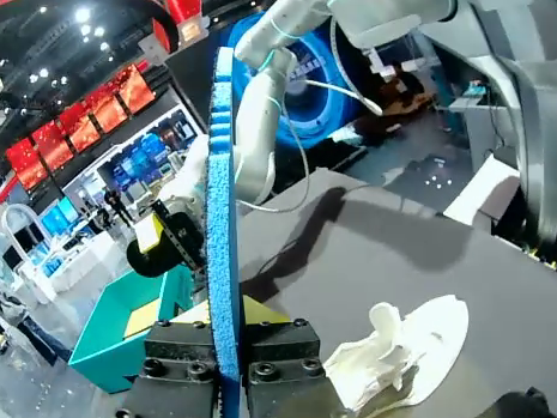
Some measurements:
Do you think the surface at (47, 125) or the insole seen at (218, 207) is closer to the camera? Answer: the insole seen at (218, 207)
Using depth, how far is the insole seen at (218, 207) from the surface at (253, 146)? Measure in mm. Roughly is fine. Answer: 446 millimetres
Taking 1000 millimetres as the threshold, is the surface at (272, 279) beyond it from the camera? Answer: no
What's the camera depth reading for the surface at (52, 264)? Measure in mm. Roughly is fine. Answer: 3837 millimetres
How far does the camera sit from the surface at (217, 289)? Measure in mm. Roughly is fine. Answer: 70 millimetres
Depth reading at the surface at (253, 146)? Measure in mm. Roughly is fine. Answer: 501 millimetres
